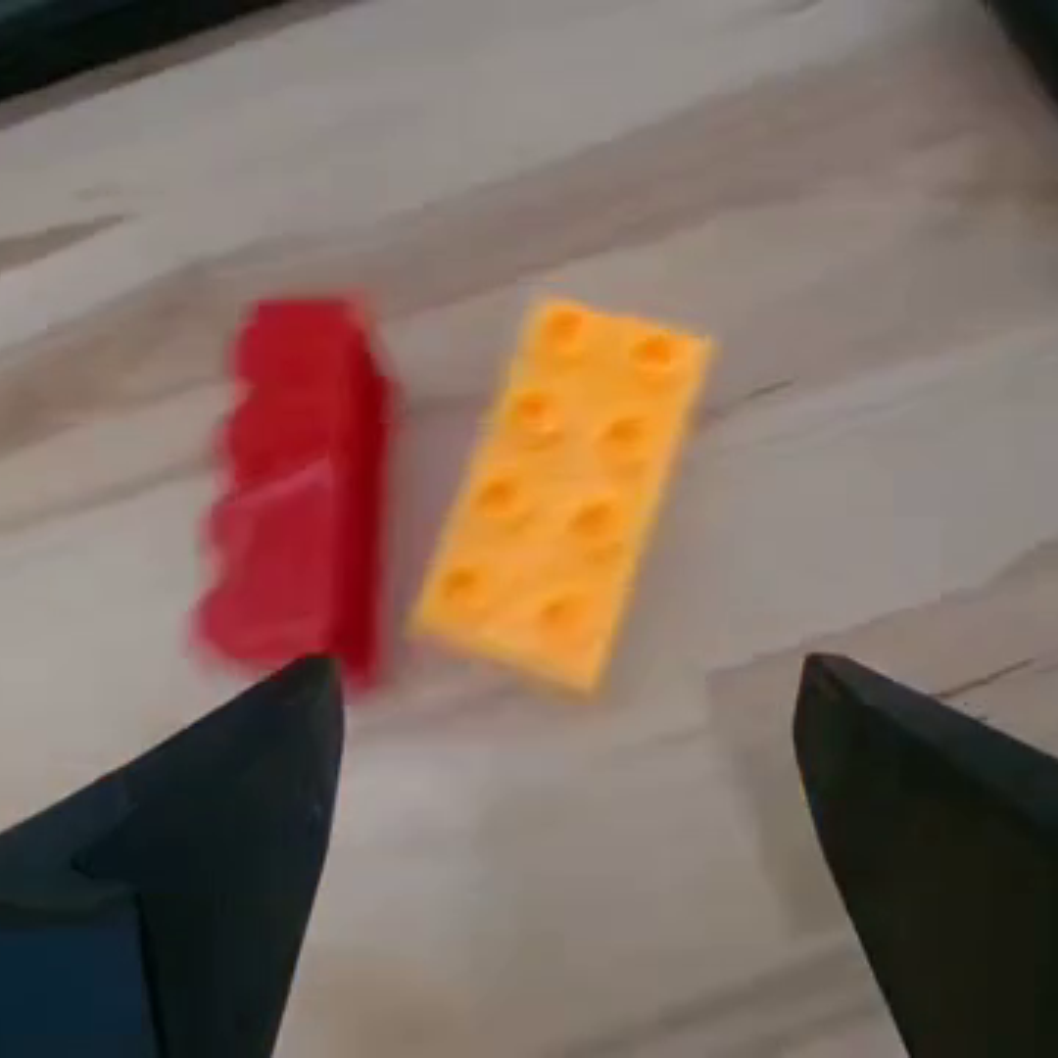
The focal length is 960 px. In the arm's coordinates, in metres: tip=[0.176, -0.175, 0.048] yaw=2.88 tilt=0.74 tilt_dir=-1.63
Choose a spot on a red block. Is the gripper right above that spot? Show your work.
Red block: at (289, 603)
Spot straight below the gripper: (607, 771)
Gap right in the image ≈ -0.050 m
Gap up in the image ≈ 0.025 m
Image right, in the arm's axes = (cos(yaw), sin(yaw)) = (cos(2.88), sin(2.88)) = (-0.966, 0.259)
Image up, in the arm's axes = (-sin(yaw), cos(yaw)) = (-0.259, -0.966)
Move = gap right · image right + gap up · image up = -0.050 · (-0.966, 0.259) + 0.025 · (-0.259, -0.966) = (0.042, -0.037) m
Target = tip + move = (0.176, -0.175) + (0.042, -0.037) = (0.218, -0.212) m
Length of the move = √(0.042² + (-0.037)²) = 0.056 m
Lined up (within 0.02 m)? 0.056 ≥ 0.02, so no
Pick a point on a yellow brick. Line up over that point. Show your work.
Yellow brick: at (524, 598)
Spot straight below the gripper: (607, 771)
Gap right in the image ≈ -0.011 m
Gap up in the image ≈ 0.026 m
Image right, in the arm's axes = (cos(yaw), sin(yaw)) = (cos(2.88), sin(2.88)) = (-0.966, 0.259)
Image up, in the arm's axes = (-sin(yaw), cos(yaw)) = (-0.259, -0.966)
Move = gap right · image right + gap up · image up = -0.011 · (-0.966, 0.259) + 0.026 · (-0.259, -0.966) = (0.004, -0.028) m
Target = tip + move = (0.176, -0.175) + (0.004, -0.028) = (0.180, -0.203) m
Length of the move = √(0.004² + (-0.028)²) = 0.028 m
Lined up already (within 0.02 m)? 0.028 ≥ 0.02, so no
